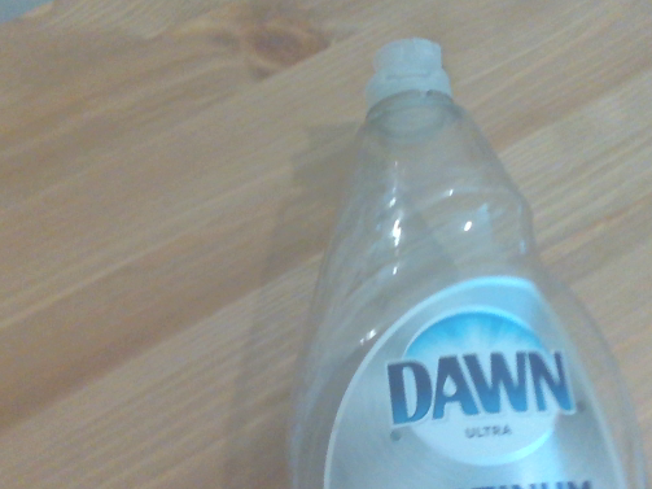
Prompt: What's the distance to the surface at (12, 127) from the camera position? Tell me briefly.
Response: 32.3 centimetres, roughly.

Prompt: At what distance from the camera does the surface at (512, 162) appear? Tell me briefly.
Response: 31.0 centimetres, roughly.

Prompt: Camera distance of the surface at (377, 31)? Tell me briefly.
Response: Roughly 34.1 centimetres from the viewpoint.

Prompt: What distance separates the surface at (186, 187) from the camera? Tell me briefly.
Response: 30.9 centimetres.

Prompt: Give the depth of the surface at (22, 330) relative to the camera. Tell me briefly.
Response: 28.5 centimetres.

